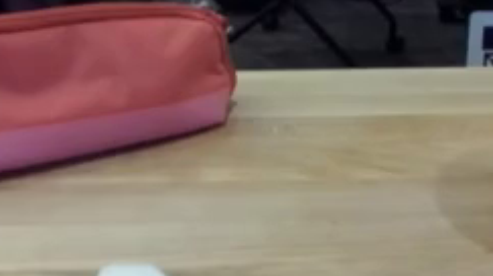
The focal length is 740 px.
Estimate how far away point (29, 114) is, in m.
0.529
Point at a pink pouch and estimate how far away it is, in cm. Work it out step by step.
Position in the image: (53, 84)
Opposite edges: (56, 9), (85, 154)
Span in the image = sqrt((85 - 56)^2 + (154 - 9)^2) = 148 px
True span: about 10.7 cm
Depth = focal length * true span / span in the image = 740 * 10.7 / 148 = 53.5 cm
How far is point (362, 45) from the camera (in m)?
2.834
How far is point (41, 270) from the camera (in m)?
0.444
